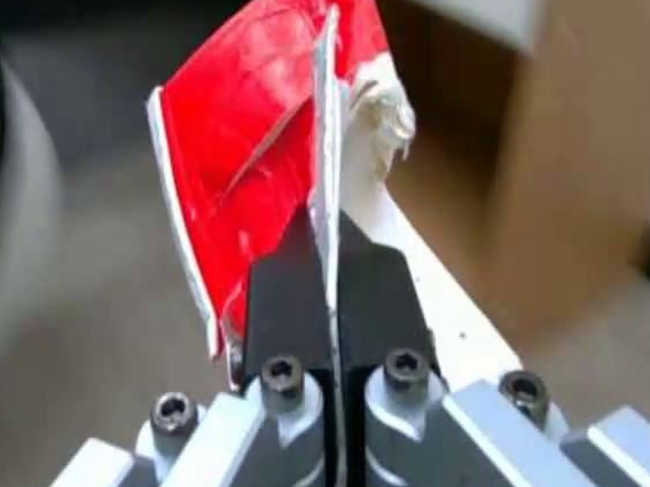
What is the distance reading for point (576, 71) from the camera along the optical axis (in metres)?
0.50

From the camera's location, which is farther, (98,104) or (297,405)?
(98,104)

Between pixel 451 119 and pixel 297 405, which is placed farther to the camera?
pixel 451 119

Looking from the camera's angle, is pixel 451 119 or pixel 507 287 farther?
pixel 451 119

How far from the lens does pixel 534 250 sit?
22.51 inches

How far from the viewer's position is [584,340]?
675 millimetres

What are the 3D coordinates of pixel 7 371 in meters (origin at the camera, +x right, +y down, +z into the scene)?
(-0.319, 0.097, 0.549)

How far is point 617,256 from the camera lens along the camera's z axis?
0.69m

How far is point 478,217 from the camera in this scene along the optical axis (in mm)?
698

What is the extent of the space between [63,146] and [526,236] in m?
0.63

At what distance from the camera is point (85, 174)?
79.9 centimetres

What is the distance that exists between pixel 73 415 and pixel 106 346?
7.4 centimetres

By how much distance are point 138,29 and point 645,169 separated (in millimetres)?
655

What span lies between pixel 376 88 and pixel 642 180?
2.029 ft

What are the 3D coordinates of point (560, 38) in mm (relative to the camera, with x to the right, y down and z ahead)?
(192, -127, 469)

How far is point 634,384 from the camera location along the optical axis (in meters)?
0.64

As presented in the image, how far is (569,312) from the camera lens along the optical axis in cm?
66.6
